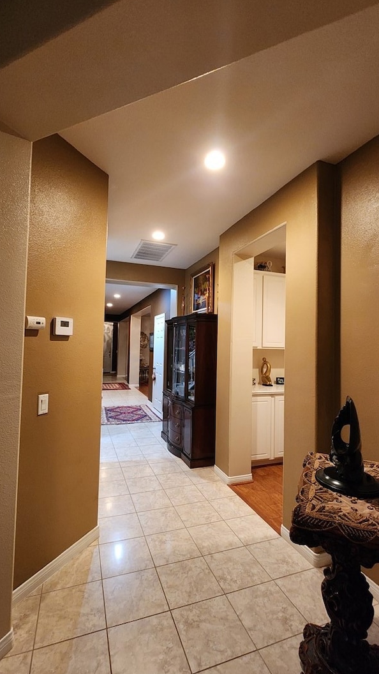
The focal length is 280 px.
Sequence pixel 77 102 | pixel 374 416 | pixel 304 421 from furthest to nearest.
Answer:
pixel 304 421 > pixel 374 416 > pixel 77 102

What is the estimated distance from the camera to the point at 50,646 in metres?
1.30

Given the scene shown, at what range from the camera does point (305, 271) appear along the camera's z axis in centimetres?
202

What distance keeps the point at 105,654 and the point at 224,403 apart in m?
2.14

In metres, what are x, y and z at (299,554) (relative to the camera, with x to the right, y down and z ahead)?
(0.76, 1.51, 1.96)

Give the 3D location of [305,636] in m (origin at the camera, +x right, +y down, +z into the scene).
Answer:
(0.53, 1.37, 1.30)

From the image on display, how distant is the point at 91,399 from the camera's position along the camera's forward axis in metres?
2.01

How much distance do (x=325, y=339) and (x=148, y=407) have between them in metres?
5.06

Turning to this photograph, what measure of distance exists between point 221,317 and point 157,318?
3150mm

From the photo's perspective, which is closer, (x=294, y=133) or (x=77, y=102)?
(x=77, y=102)

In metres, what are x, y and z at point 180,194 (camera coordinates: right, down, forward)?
(-0.08, -1.24, 2.43)

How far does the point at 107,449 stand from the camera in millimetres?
3819

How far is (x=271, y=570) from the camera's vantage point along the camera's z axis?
5.96 ft

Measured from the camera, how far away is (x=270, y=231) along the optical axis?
2.43m

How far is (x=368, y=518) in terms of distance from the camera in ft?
3.18

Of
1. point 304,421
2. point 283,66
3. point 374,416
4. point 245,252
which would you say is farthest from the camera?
point 245,252

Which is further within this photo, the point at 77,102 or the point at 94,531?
the point at 94,531

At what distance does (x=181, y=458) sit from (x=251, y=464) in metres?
0.88

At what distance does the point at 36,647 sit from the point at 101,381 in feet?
4.48

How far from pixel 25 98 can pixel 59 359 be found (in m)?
1.28

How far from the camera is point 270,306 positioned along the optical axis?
3.67 meters

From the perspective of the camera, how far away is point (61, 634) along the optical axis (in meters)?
1.36
